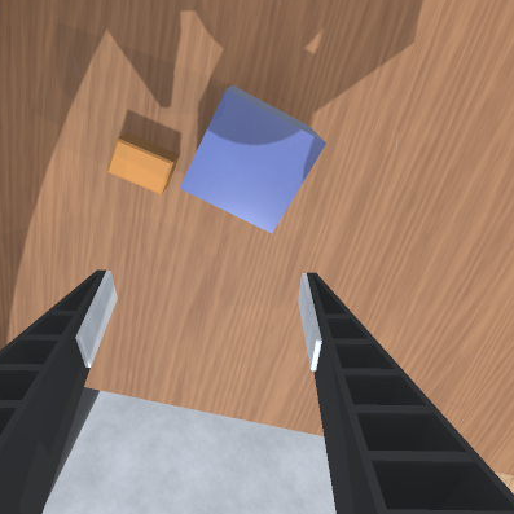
Estimate the distance between the fingertips and the block at column 143, row 162. (in cm) Just the number.
7.9
what sideways move puts the gripper in line with the block at column 251, row 159 (cm)? Just the number. Positive means right.
1.6
Is pixel column 376, row 334 right of the gripper or left of it?
right
